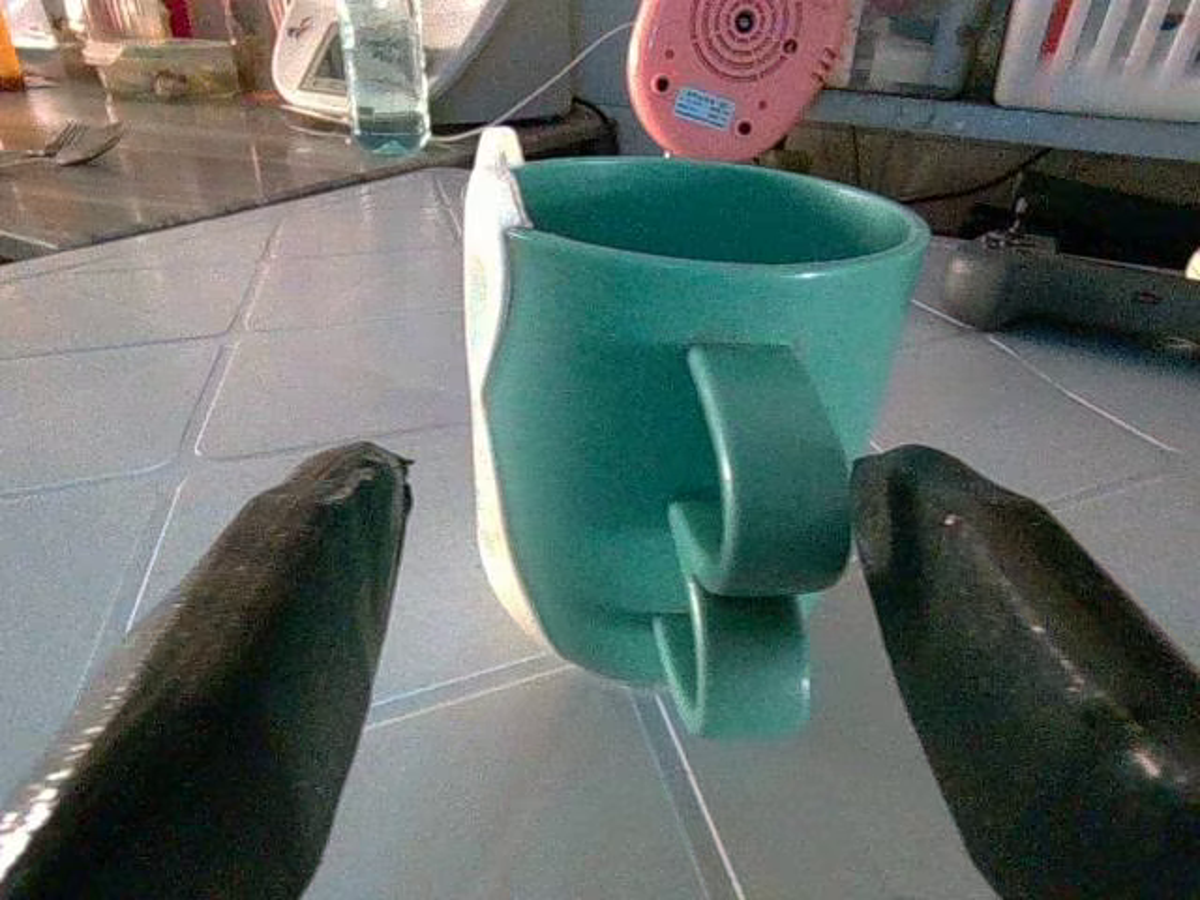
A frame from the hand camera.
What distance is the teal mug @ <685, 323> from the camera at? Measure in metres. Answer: approximately 0.099 metres
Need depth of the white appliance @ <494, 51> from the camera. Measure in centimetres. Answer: approximately 69.1 centimetres
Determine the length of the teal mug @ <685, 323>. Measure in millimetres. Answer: approximately 109 millimetres
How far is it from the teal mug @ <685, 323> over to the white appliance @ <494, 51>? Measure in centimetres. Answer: approximately 69.1 centimetres
